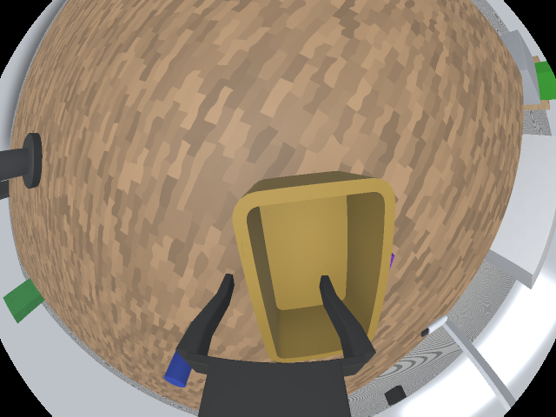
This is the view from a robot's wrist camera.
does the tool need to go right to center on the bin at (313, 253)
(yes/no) yes
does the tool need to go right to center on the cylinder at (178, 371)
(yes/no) no
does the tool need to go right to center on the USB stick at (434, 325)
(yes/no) yes
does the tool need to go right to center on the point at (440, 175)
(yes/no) yes
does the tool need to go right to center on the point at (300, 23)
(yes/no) yes
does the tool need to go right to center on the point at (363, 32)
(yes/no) yes
